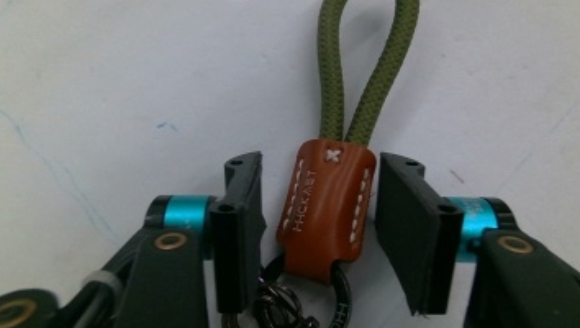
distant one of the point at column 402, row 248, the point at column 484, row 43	point at column 484, row 43
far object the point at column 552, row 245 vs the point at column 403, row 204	point at column 552, row 245
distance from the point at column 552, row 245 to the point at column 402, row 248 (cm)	6.0
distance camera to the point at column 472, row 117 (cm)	11.8
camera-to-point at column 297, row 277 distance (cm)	10.7
